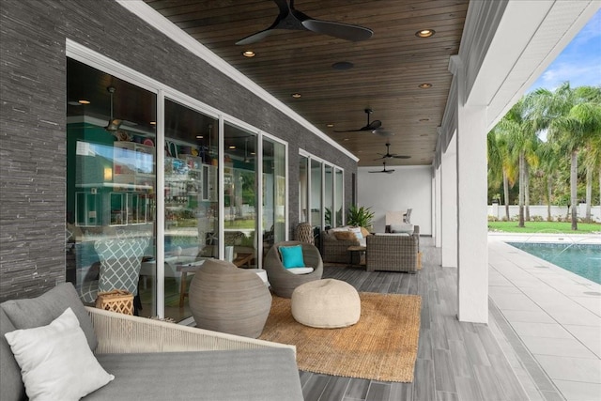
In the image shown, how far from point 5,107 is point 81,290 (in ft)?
4.52

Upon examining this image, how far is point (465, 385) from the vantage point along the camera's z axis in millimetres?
2908

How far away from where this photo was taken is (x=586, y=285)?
659cm

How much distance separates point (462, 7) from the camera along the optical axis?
328 cm

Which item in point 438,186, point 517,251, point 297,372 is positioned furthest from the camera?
point 438,186

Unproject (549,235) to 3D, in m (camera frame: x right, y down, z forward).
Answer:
(9.73, 1.36, 15.55)

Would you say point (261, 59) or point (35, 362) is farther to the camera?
point (261, 59)

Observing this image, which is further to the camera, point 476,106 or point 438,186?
point 438,186

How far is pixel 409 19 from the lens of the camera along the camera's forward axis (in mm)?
3547

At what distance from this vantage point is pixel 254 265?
19.4 ft

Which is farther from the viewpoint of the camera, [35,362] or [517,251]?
[517,251]

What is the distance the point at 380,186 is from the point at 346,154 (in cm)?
548

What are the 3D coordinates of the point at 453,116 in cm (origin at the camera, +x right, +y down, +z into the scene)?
(230, -126, 602)

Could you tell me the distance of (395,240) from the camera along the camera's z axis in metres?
7.63

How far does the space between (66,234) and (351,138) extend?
7938mm

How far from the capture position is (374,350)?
3547 millimetres

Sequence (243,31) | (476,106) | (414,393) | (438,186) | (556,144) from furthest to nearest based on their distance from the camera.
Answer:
(556,144) > (438,186) > (476,106) > (243,31) > (414,393)

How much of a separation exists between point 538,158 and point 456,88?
1695 centimetres

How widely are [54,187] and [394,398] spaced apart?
2630mm

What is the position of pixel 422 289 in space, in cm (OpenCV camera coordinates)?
(189, 138, 618)

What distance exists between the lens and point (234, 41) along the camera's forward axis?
13.3 feet

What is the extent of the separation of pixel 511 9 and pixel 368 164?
1441 cm

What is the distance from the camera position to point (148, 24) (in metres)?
3.43
